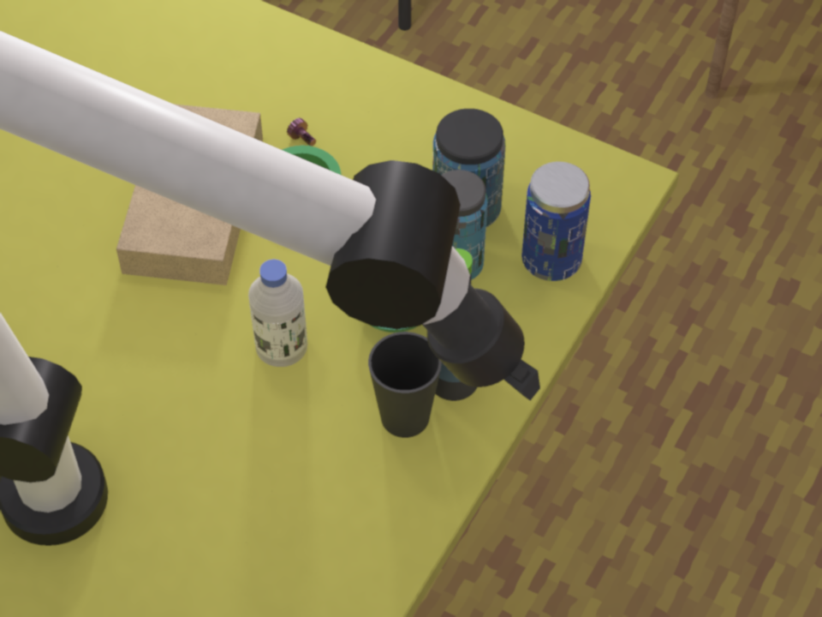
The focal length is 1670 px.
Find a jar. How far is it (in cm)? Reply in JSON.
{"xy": [556, 221], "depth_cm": 193.3}
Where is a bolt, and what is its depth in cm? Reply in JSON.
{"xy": [300, 131], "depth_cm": 214.9}
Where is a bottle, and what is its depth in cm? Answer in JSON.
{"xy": [277, 315], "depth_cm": 187.7}
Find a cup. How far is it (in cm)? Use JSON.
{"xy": [404, 372], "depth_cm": 190.0}
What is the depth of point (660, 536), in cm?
287.7
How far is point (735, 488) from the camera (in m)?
2.93
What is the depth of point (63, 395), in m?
1.71
